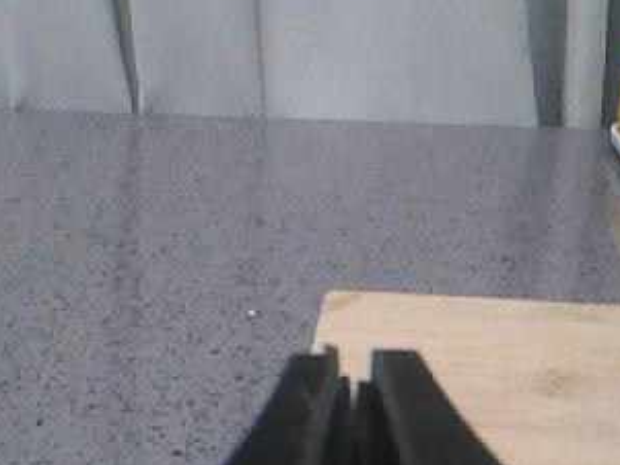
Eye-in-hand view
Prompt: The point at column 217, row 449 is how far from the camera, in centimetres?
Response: Approximately 31.3 cm.

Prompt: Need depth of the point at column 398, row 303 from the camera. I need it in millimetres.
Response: The point at column 398, row 303 sits about 376 mm away.

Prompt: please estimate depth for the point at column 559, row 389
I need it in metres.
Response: I'd say 0.316 m.

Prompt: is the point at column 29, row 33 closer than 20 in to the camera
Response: no

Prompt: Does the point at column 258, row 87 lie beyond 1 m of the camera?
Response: no

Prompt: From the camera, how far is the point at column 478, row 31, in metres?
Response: Looks like 0.675 m.

